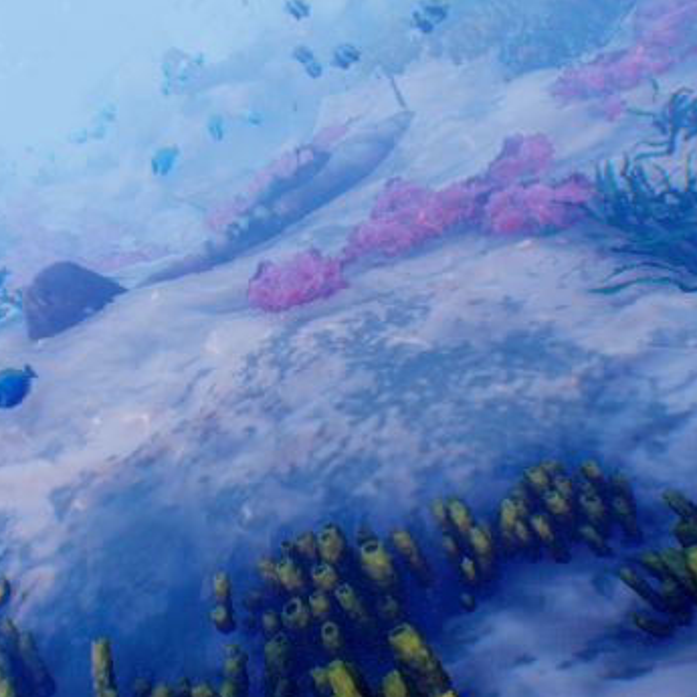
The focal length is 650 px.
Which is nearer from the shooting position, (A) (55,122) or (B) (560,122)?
(B) (560,122)

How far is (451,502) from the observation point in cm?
511

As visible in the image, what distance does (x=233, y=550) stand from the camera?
607cm

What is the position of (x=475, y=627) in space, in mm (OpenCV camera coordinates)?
(802, 1843, 4570)

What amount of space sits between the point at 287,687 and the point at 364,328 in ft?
16.4

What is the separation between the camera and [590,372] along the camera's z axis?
6851mm

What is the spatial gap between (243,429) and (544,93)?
32.1 ft

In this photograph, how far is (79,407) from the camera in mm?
8303

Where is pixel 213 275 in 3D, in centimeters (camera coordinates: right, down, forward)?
(-237, -127, 1088)

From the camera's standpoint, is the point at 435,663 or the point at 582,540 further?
the point at 582,540

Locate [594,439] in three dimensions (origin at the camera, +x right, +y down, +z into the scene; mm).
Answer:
(2096, 780, 6122)

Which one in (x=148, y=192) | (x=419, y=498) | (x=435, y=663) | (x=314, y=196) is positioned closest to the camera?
(x=435, y=663)

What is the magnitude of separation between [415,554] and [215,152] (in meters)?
25.5

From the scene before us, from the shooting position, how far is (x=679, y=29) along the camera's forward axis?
11592 mm

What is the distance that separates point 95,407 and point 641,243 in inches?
265

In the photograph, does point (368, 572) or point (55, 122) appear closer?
point (368, 572)

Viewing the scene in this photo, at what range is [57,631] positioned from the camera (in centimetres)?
580

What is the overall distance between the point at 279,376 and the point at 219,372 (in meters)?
0.90

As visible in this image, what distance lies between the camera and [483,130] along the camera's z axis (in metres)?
13.3

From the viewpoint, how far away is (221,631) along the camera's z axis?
506 cm

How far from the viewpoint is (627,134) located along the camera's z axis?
10.6m

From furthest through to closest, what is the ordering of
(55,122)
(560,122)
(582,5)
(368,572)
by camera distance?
(55,122)
(582,5)
(560,122)
(368,572)

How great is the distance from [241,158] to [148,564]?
2461 cm
